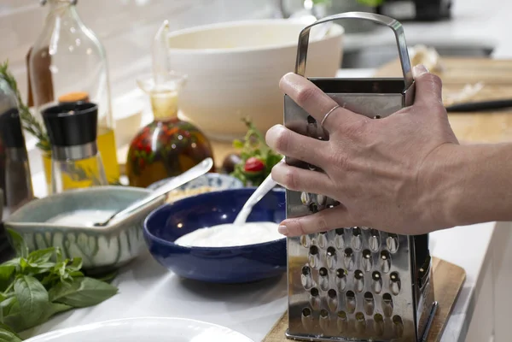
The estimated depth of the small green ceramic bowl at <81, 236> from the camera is four feet.
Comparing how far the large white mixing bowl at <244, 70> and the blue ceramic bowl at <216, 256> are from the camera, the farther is the large white mixing bowl.
